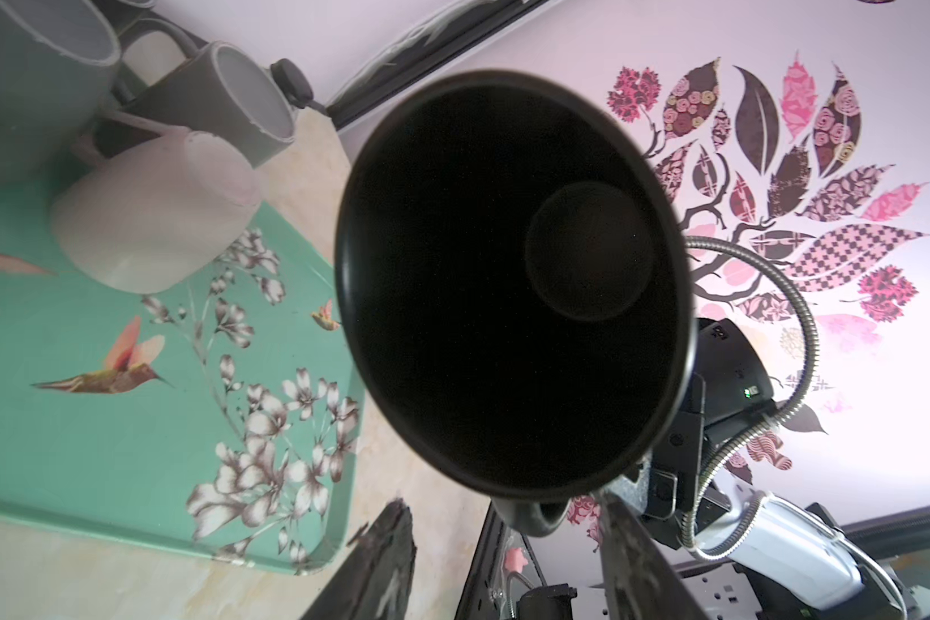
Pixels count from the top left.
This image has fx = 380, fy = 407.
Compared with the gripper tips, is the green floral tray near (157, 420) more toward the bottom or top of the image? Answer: The green floral tray near (157, 420) is nearer the top of the image than the gripper tips.
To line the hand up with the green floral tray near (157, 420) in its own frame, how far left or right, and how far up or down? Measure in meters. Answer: Move the gripper 0.231 m to the left and 0.093 m down.
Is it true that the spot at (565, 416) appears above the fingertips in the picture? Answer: Yes.
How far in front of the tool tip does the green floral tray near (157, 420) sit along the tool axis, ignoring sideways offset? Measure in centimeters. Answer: Close to 13.7 cm.
